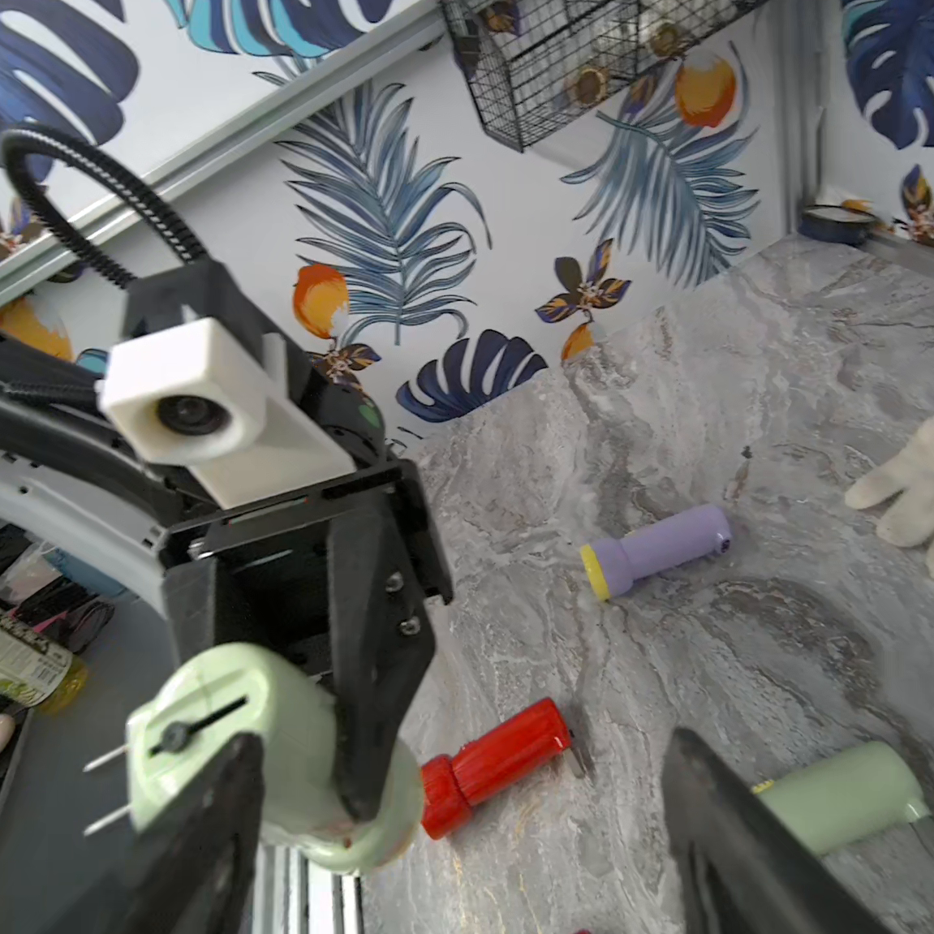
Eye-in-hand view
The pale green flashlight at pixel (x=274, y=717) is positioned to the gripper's left.
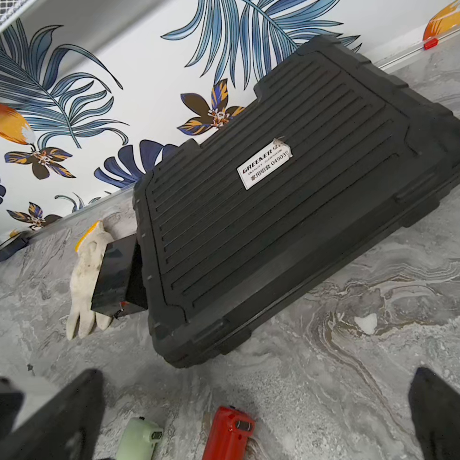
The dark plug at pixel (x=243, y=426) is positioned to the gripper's left.
